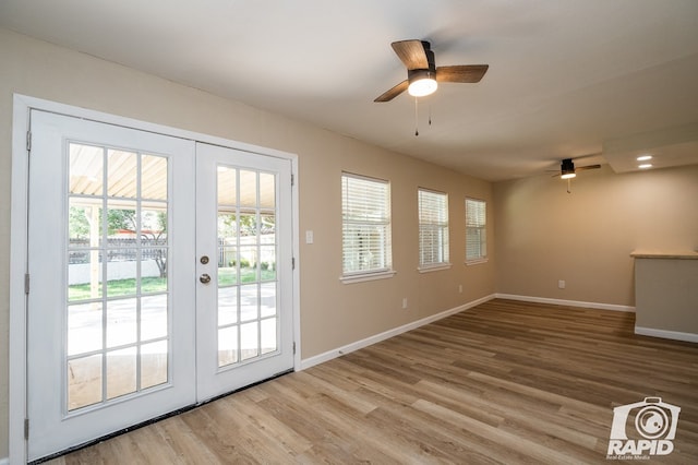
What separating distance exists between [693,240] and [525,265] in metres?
2.41

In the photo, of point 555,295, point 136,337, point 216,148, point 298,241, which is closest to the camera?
point 136,337

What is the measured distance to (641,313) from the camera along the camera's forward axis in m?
4.17

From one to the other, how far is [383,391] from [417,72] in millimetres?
2452

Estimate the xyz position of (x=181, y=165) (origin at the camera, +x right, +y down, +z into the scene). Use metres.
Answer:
(-1.30, -0.52, 2.49)

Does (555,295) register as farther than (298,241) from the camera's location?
Yes

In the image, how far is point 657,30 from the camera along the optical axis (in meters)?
1.94

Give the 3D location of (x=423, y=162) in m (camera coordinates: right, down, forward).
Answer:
(1.17, -1.10, 5.04)

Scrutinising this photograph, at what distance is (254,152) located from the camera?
9.62 ft

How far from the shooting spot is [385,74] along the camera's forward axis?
245cm

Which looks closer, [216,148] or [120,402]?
[120,402]

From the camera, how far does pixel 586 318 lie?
16.7 ft

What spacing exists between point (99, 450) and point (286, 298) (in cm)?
164

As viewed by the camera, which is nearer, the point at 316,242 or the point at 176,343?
the point at 176,343

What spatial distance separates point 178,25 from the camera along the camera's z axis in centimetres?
185

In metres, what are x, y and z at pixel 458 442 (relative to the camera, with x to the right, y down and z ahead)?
(0.69, 1.31, 2.01)

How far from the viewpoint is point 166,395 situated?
237cm

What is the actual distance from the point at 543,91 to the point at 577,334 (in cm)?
324

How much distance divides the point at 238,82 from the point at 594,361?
4255mm

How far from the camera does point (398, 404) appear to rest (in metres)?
2.50

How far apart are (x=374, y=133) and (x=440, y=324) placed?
9.78 ft

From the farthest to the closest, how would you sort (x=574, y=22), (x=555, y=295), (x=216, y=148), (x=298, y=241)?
1. (x=555, y=295)
2. (x=298, y=241)
3. (x=216, y=148)
4. (x=574, y=22)

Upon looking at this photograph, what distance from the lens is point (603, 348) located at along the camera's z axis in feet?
12.0
